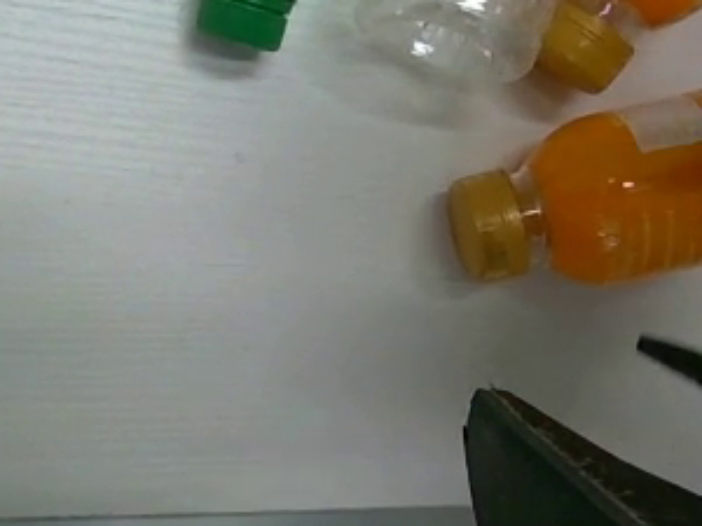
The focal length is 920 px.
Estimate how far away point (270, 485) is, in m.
0.350
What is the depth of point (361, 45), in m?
0.337
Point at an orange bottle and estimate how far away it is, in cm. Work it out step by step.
Location: (691, 178)
Edge pixels: (613, 112), (648, 274)
Apparent span = sqrt((648 - 613)^2 + (274 - 112)^2) = 166 px
Actual span ≈ 5.8 cm
Distance = focal length * actual span / apparent span = 920 * 5.8 / 166 = 32.1 cm
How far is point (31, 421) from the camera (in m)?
0.324
